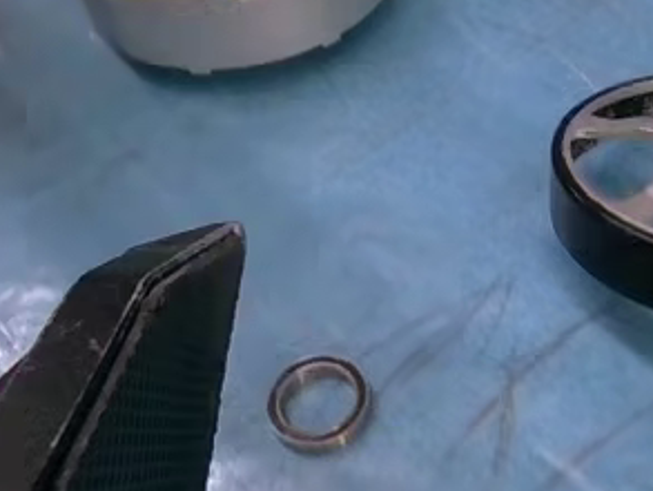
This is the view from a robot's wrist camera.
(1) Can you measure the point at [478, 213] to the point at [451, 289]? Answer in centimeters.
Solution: Looks like 2.2 centimeters.
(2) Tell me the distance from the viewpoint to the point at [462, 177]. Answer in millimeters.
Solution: Looks like 215 millimeters.
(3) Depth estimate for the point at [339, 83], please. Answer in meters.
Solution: The camera is 0.243 meters from the point at [339, 83].
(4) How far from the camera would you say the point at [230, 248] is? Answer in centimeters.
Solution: 9.9 centimeters from the camera.
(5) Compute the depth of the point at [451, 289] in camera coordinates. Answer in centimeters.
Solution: The point at [451, 289] sits about 19.5 centimeters away.
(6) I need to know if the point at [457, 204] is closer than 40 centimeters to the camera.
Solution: Yes.
